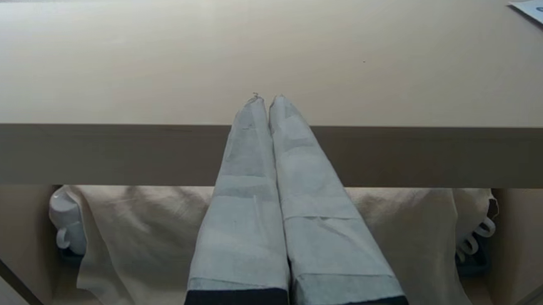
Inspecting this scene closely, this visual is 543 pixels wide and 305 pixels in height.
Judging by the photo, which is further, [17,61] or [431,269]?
[431,269]

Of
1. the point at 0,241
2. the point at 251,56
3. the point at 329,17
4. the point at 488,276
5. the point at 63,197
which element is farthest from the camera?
the point at 488,276

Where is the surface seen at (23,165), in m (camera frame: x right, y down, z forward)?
(-0.245, 0.013, 0.380)

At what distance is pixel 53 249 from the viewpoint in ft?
2.281

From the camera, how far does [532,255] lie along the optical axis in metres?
0.679

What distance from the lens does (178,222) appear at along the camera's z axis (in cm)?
68.3

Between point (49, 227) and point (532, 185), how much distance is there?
0.694 m

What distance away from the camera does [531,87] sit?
0.400m

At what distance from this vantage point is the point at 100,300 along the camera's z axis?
0.711 metres

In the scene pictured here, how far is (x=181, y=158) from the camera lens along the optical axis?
375mm

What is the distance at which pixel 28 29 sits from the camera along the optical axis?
426 millimetres

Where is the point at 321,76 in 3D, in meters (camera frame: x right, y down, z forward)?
(0.047, -0.074, 0.396)

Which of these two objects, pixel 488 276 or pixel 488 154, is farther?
pixel 488 276

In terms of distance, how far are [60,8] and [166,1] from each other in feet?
0.414

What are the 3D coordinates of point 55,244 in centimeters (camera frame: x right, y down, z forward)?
(-38.7, 16.4, 70.4)

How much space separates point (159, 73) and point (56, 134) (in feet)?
0.362

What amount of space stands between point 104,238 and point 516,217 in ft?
2.247

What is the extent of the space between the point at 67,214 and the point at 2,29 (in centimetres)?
33.0

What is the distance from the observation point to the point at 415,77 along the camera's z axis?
1.317 ft

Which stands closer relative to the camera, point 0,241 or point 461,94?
point 461,94

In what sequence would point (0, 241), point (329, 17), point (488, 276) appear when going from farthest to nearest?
1. point (488, 276)
2. point (0, 241)
3. point (329, 17)

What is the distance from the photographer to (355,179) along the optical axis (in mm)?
411

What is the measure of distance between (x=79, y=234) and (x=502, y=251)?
721mm
